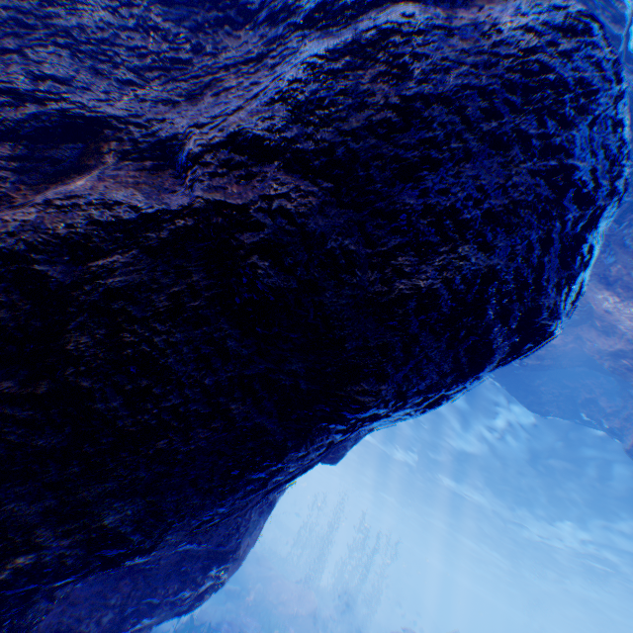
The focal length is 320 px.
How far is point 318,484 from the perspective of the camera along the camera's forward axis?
71062 mm

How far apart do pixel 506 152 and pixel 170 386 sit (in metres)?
2.17

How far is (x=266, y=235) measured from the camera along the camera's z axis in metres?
1.62

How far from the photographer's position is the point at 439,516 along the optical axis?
113 ft

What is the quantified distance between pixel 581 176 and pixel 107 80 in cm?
316

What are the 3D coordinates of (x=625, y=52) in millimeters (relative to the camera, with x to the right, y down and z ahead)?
(4391, -3744, 4496)

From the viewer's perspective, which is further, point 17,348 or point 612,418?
point 612,418

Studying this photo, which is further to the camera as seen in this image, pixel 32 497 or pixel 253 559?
pixel 253 559

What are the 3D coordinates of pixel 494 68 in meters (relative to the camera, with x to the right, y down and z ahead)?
(0.95, -1.33, 1.70)

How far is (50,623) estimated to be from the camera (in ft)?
9.66

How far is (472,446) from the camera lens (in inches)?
722

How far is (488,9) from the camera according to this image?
185 cm

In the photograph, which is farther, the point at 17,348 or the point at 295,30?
the point at 295,30

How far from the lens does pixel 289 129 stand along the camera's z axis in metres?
1.69

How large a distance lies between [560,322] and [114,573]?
4.20 m

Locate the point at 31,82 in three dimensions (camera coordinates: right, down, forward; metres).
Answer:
(-1.84, -1.51, 2.04)

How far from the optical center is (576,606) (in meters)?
32.1

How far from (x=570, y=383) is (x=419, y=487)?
24.6 metres

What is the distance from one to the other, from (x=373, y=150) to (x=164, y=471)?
2049mm

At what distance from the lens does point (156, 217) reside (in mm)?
1652

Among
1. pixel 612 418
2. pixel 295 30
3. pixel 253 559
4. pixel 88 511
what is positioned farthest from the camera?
pixel 253 559

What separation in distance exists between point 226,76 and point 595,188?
250 centimetres

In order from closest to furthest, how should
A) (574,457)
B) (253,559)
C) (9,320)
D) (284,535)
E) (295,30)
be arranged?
(9,320)
(295,30)
(574,457)
(253,559)
(284,535)
